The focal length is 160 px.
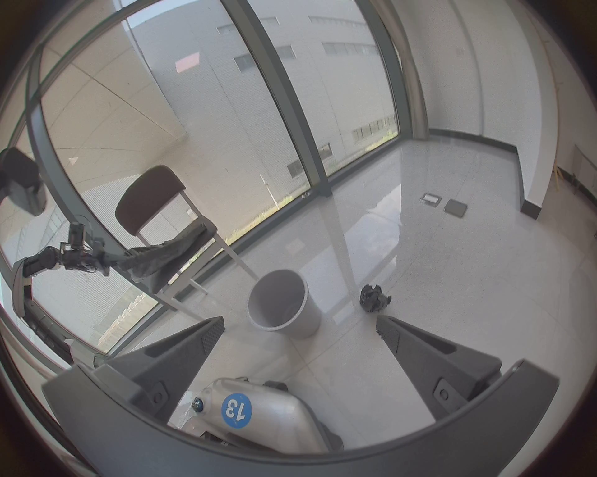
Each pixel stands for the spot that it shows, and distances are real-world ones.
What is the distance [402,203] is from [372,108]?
1163 millimetres

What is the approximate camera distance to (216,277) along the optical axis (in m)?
1.079

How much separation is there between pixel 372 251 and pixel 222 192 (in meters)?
0.988

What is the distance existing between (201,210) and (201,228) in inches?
19.89

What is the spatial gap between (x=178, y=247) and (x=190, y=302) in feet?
2.417

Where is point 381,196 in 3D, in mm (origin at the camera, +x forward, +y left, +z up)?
(1008, -568, 291)

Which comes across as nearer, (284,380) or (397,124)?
(284,380)

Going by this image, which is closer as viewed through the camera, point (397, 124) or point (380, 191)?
point (380, 191)

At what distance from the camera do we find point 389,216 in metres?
0.856

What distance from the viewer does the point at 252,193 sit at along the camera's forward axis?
111.0cm

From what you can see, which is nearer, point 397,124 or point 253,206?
point 253,206

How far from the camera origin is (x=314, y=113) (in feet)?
3.408

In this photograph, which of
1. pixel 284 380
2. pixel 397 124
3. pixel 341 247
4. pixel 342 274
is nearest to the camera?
pixel 284 380

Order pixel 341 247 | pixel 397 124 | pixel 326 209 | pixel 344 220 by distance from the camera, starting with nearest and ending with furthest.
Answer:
pixel 341 247 → pixel 344 220 → pixel 326 209 → pixel 397 124

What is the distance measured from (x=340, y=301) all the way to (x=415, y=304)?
0.303 m

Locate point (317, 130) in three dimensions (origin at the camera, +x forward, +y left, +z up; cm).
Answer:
(111.6, -15.4, 84.9)

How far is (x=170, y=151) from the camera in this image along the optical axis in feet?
2.399

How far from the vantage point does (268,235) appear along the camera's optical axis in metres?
1.188

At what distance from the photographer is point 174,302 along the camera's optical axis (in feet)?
1.749

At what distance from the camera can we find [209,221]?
67.1 centimetres

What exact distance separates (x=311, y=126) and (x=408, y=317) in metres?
1.329

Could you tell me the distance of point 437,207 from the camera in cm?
74.5

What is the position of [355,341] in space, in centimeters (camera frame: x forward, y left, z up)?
(50.8, -21.2, -37.6)
